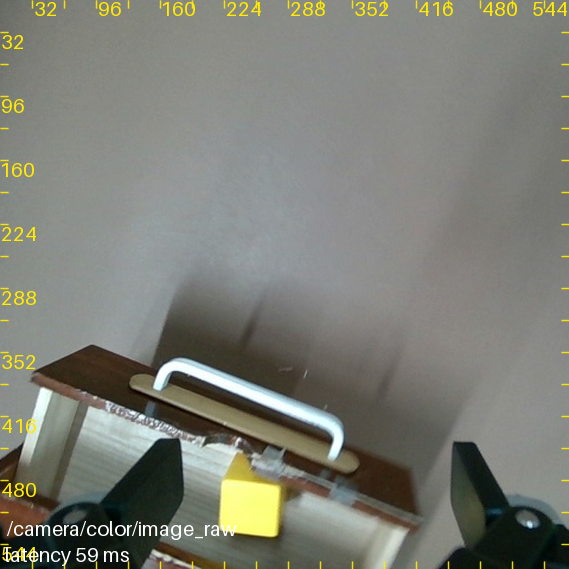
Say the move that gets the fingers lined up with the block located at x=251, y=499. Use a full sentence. Depth aside, aligning with the block located at x=251, y=499 needs a move of 7 cm to the left and 14 cm down.
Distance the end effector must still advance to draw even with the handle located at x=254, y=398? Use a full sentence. The along-axis distance from the fingertips to the handle located at x=254, y=398 works out to 22 cm.
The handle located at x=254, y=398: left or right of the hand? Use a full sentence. The side of the gripper that the handle located at x=254, y=398 is on is the left.
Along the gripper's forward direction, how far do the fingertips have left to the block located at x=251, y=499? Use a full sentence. Only counting the approach direction, the block located at x=251, y=499 is forward of the fingertip plane by 21 cm.
